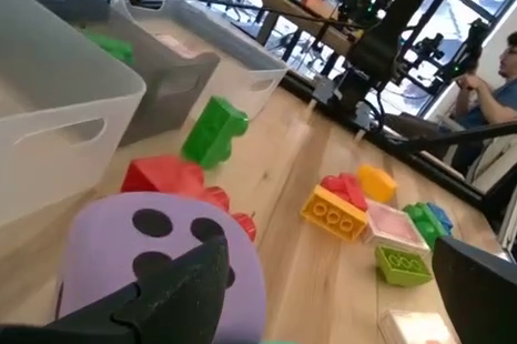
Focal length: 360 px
Q: wondering how long the yellow brick at (327, 211) is
Answer in millimeters.
A: 65 millimeters.
Q: Could you estimate how far the yellow brick at (327, 211) is from the camera in millimeters?
A: 371 millimeters.
